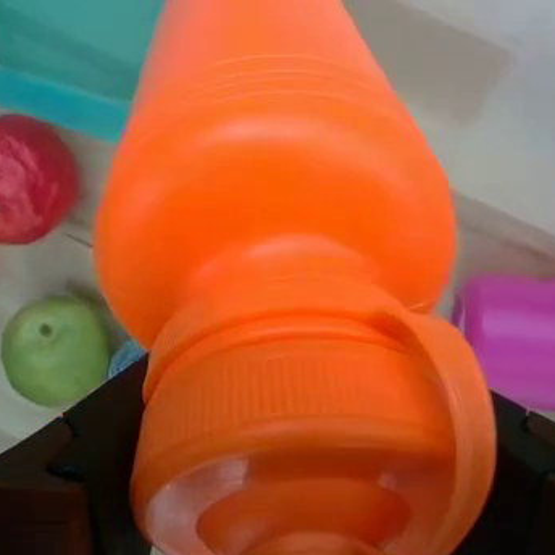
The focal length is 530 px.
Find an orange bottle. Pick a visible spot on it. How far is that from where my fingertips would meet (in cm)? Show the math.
Where the fingertips would meet: pixel (289, 380), depth ≈ 10.9 cm
Orange bottle: pixel (315, 460), depth ≈ 5.5 cm
Ahead = object depth - fingertip depth = 5.5 - 10.9 = -5.4 cm
Right of the fingertips ≈ -0.2 cm
Down from the fingertips ≈ -0.1 cm
Straight-line distance = sqrt(ahead^2 + right^2 + down^2) = sqrt((-5.4)^2 + (-0.2)^2 + (-0.1)^2) = 5.4 cm
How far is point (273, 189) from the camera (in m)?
0.08
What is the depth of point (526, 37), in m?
0.27
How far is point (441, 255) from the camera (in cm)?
9.7
